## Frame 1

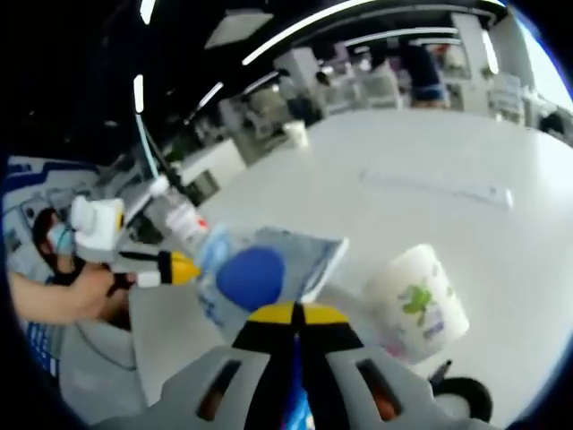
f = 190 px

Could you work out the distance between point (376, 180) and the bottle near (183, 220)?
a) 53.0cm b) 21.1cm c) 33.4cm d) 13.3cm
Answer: c
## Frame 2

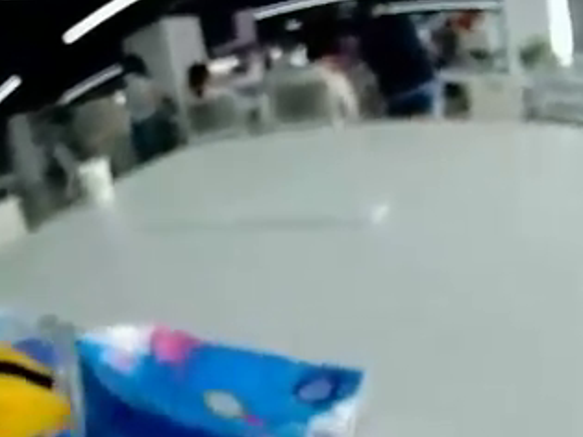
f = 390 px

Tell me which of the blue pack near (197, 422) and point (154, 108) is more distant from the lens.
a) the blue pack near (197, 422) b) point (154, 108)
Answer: b
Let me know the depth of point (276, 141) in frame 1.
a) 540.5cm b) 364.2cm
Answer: b
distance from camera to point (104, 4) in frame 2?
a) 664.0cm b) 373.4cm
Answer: b
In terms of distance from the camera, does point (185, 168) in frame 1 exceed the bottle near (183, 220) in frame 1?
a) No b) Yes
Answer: b
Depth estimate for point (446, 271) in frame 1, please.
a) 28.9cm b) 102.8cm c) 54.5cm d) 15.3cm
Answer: d
